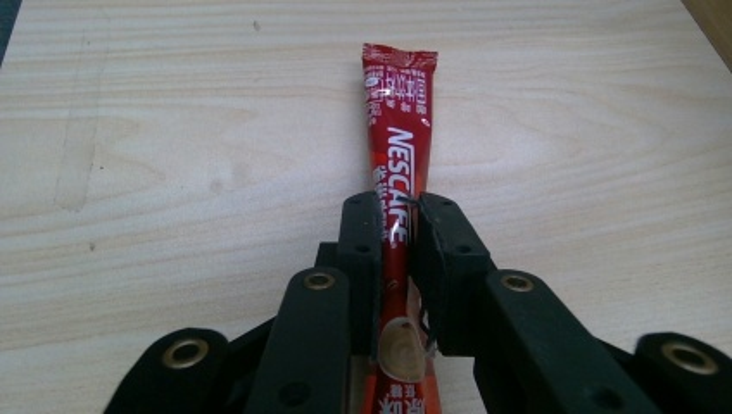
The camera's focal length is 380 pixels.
[INFO] sensor-to-spot at pixel [389, 147] distance (centimetres): 10.2
[INFO] which farther the spot at pixel [270, 257] or the spot at pixel [265, 62]: spot at pixel [265, 62]
[INFO] the spot at pixel [617, 33] / the spot at pixel [389, 147] distance (centimetres): 13.5
[INFO] estimated 3D distance, the spot at pixel [270, 257] to the spot at pixel [265, 62] (centimetres): 7.8
[INFO] front-most of the spot at pixel [617, 33], the spot at pixel [204, 223]: spot at pixel [204, 223]
[INFO] depth at the spot at pixel [273, 31] (centimetres): 15.1
[INFO] the spot at pixel [648, 211] observed depth (centimetres): 12.7
